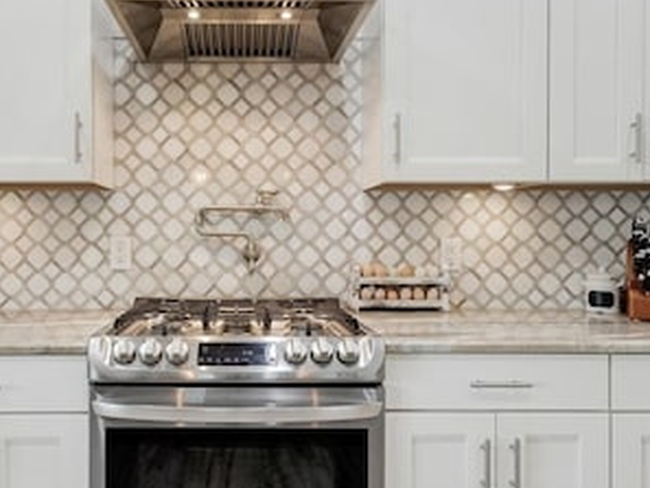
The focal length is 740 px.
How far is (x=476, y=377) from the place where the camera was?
6.98ft

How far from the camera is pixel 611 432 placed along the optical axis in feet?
7.10

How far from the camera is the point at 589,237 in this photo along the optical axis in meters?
2.93

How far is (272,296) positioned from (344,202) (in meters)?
0.45

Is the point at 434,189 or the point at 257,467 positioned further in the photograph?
the point at 434,189

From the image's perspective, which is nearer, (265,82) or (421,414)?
(421,414)

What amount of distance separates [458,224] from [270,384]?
3.93 ft

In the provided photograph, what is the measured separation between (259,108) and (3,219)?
1055 mm

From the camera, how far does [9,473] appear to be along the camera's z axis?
1.96 meters

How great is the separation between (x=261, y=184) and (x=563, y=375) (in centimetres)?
125

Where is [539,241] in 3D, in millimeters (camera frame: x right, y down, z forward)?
(801, -10, 2914)

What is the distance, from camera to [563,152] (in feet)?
8.24

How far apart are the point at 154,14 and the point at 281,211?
2.77 ft

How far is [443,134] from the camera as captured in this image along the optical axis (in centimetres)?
246

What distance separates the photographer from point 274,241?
9.16ft

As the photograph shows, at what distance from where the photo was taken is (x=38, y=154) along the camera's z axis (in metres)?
2.29

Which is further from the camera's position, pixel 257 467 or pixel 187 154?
pixel 187 154

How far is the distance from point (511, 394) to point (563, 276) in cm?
92

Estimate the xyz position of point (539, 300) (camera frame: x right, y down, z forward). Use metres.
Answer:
(0.80, 0.21, 2.92)

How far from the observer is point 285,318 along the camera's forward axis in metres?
2.32

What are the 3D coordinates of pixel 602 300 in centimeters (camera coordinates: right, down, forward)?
(98, 20, 279)
